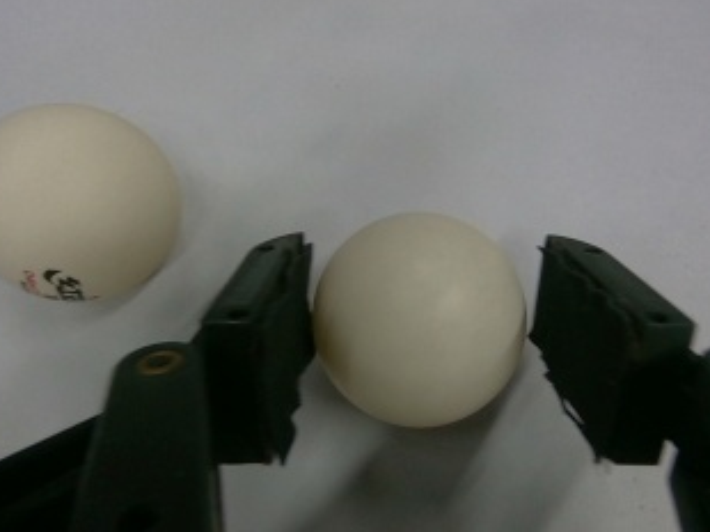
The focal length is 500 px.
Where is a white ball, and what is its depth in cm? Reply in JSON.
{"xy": [420, 317], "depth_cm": 7.6}
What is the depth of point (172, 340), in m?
0.113
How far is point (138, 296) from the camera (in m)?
0.117
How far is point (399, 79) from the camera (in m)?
0.143
